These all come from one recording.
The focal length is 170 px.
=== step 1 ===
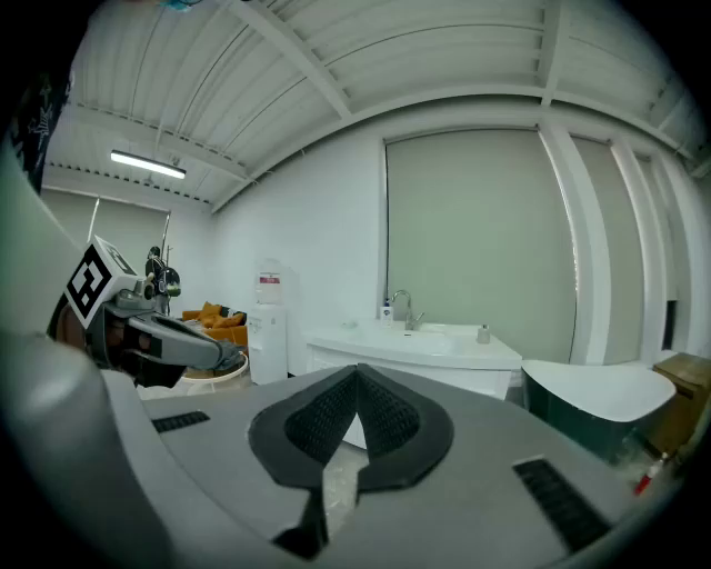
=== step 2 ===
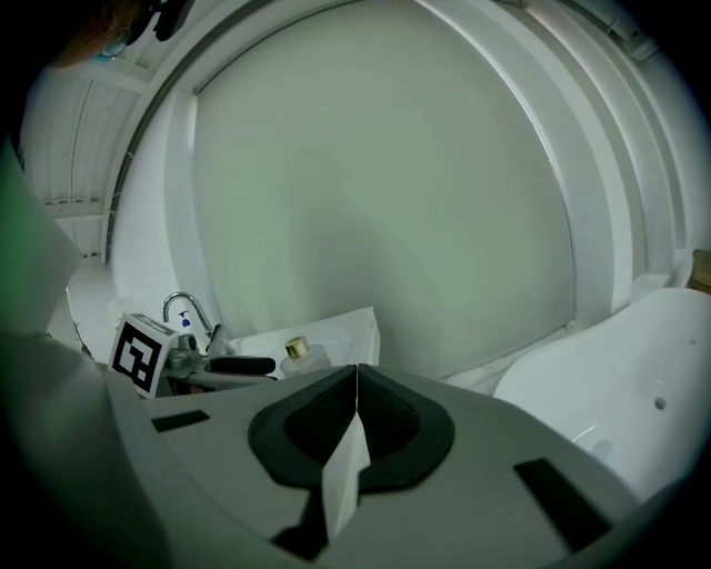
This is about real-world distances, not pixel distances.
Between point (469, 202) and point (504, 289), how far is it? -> About 31cm, straight-line.
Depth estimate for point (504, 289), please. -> Somewhere near 46cm.
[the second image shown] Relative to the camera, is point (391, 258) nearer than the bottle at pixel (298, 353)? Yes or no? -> no
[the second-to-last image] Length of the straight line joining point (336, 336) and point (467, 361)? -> approx 65cm
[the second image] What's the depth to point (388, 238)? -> It's 50cm away.
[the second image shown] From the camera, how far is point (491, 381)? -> Roughly 45cm.
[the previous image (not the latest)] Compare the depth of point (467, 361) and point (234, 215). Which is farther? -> The more distant is point (234, 215).
